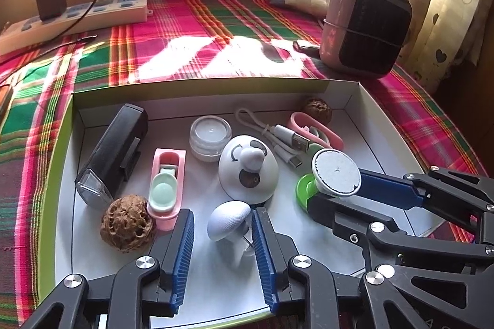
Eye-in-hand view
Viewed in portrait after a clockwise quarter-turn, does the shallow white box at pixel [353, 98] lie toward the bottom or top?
bottom

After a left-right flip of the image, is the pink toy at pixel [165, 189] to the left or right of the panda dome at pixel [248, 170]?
right

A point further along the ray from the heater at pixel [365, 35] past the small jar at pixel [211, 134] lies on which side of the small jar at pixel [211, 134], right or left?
left

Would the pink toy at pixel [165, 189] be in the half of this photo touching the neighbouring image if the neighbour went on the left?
yes

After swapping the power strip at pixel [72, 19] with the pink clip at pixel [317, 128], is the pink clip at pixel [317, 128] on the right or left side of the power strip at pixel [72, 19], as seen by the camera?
left

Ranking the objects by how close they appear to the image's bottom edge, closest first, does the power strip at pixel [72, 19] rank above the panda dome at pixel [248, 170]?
no

